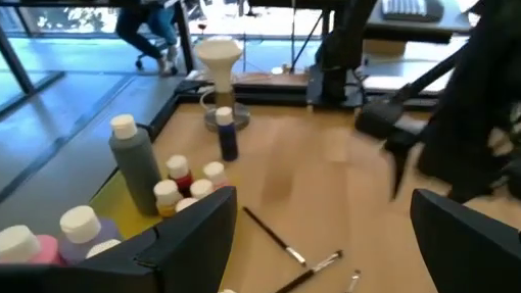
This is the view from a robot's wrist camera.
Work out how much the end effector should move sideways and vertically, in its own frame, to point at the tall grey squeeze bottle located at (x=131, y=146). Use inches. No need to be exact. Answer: left by 9, down by 4
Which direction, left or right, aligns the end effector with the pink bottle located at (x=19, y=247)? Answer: left
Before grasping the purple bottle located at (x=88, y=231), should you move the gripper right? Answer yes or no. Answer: No.
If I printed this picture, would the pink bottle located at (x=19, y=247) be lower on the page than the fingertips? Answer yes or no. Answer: Yes.
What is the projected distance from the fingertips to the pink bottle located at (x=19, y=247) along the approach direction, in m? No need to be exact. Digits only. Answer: 0.13
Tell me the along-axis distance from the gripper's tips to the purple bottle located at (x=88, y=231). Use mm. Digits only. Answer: 154
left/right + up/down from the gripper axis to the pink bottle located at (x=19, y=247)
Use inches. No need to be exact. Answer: left by 9, down by 5
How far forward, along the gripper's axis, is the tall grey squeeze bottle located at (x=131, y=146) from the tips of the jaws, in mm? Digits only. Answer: 302
